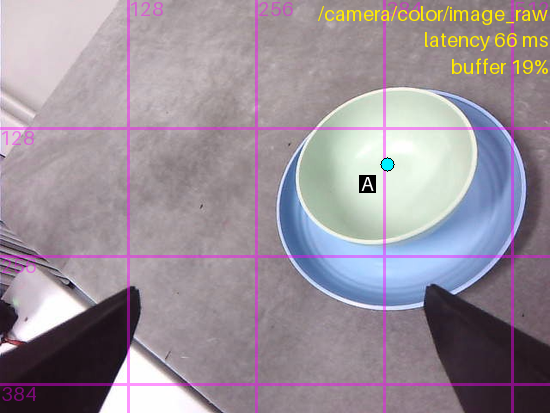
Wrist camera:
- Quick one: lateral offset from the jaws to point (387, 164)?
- Right by 9.7 cm
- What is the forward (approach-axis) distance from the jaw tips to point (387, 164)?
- 24.5 cm
